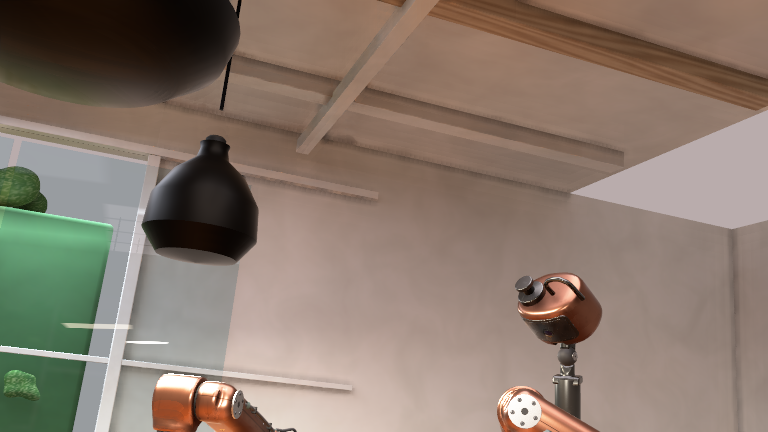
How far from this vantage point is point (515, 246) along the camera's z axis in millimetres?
4961

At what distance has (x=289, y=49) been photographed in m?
3.519

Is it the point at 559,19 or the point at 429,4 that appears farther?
the point at 559,19

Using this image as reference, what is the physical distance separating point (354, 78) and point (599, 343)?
9.120 ft

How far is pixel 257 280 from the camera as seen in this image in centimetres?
429.2

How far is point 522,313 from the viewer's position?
1.465 meters

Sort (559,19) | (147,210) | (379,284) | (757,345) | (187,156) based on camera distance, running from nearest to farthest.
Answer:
(147,210), (559,19), (187,156), (379,284), (757,345)

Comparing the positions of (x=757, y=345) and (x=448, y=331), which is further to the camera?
(x=757, y=345)

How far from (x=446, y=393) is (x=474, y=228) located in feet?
3.639

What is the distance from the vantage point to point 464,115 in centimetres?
402.3

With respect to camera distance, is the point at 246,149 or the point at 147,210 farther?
the point at 246,149

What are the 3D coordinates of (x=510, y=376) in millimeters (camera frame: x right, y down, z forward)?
(831, 1055, 4734)

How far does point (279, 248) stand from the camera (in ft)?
14.372

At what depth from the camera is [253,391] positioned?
13.601ft

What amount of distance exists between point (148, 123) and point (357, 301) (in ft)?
5.417

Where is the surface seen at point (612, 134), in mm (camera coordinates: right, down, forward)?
(1309, -467, 4128)

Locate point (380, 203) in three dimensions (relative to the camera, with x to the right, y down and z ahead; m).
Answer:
(-0.023, -0.081, 4.678)

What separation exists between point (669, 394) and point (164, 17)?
487.6 centimetres

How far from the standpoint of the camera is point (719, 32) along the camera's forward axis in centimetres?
300.4

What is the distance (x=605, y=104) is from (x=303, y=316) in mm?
2108

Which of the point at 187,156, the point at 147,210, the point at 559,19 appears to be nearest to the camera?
the point at 147,210

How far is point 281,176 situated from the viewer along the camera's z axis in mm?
4421

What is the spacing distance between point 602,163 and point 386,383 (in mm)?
1868
